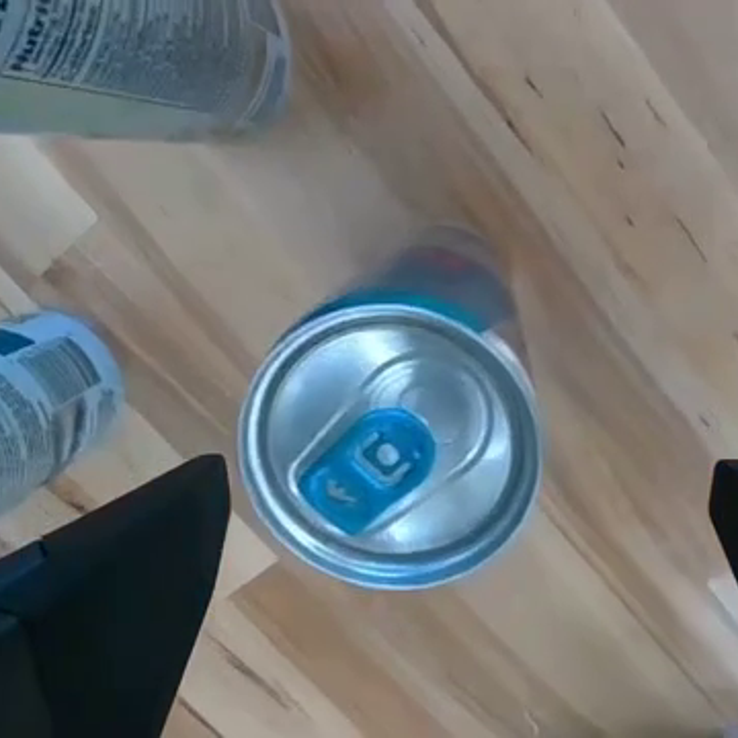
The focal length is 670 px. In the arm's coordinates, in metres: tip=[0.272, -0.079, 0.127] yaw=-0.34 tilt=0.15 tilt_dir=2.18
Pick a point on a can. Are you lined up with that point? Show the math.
Can: at (388, 441)
Spot straight below the gripper: (489, 474)
Offset right in the image ≈ -0.017 m
Offset up in the image ≈ 0.006 m
Image right, in the arm's axes = (cos(yaw), sin(yaw)) = (cos(-0.34), sin(-0.34)) = (0.943, -0.333)
Image up, in the arm's axes = (-sin(yaw), cos(yaw)) = (0.333, 0.943)
Move = offset right * image right + offset up * image up = -0.017 * (0.943, -0.333) + 0.006 * (0.333, 0.943) = (-0.014, 0.011) m
Goal = tip + move = (0.272, -0.079) + (-0.014, 0.011) = (0.258, -0.068) m
Distance to move = sqrt((-0.014)^2 + 0.011^2) = 0.018 m
Lined up (within 0.02 m)? 0.018 < 0.02, so yes
